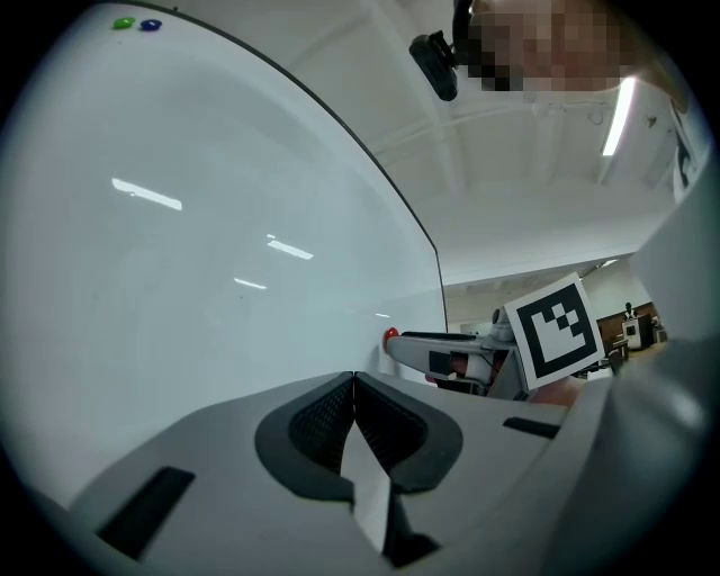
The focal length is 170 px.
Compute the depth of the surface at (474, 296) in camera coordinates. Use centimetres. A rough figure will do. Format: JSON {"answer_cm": 499}
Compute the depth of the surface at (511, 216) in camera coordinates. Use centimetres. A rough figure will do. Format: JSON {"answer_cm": 201}
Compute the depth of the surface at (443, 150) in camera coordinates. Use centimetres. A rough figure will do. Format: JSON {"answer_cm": 155}
